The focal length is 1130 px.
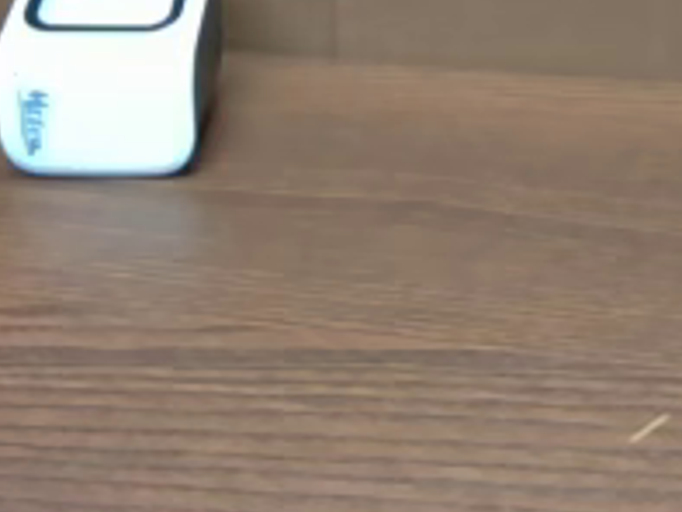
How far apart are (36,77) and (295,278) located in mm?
158

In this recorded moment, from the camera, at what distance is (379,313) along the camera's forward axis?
44.0cm

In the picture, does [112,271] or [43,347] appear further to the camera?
[112,271]

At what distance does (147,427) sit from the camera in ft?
1.29

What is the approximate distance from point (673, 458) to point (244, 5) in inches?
15.80

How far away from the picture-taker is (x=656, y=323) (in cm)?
42.3

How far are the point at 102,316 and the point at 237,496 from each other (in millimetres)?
115

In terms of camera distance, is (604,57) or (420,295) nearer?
(420,295)

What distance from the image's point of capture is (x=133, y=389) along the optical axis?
16.16 inches

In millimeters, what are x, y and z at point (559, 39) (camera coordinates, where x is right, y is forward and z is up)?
(125, 619, 122)

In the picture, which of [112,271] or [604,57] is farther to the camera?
[604,57]

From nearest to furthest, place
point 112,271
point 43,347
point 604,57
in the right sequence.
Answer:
point 43,347
point 112,271
point 604,57

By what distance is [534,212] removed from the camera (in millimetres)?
498

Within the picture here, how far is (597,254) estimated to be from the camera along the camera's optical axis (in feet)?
1.54

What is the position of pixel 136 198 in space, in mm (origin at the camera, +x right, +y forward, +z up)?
(-89, 524, 27)

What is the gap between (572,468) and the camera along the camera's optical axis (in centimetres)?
36.2

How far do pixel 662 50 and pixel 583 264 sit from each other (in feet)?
0.67

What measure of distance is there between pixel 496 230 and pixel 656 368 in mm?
111

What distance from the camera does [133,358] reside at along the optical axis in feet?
1.40

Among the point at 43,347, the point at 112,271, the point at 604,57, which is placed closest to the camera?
the point at 43,347

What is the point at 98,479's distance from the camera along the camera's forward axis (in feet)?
1.22

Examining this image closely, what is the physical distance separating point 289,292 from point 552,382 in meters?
0.11

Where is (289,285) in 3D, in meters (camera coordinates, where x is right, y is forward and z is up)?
(-0.019, 0.460, -0.011)
